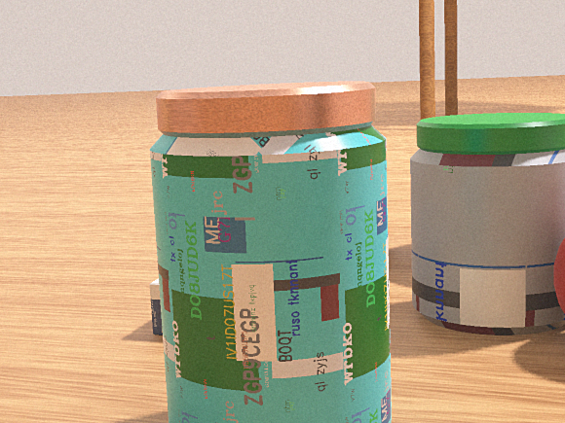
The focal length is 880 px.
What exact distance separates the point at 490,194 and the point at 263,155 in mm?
183

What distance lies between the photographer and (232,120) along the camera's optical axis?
0.277 meters

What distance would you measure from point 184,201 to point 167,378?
7.2cm

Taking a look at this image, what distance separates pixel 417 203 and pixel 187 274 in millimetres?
195

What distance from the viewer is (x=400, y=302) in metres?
0.506

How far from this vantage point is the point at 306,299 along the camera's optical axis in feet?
0.930

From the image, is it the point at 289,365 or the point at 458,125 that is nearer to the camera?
the point at 289,365

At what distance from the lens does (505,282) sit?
0.429m

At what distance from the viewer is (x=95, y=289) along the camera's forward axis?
1.853 ft

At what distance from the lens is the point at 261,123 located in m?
0.276

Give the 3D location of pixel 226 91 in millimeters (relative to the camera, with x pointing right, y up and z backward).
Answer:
(-18, 38, -278)

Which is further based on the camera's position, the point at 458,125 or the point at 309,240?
the point at 458,125

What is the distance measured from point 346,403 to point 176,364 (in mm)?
60

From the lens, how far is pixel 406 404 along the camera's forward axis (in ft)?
1.174

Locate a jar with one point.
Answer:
(274, 273)

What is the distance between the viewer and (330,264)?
28.5cm

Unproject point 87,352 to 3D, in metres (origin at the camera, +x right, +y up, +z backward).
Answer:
(-0.099, -0.071, -0.438)
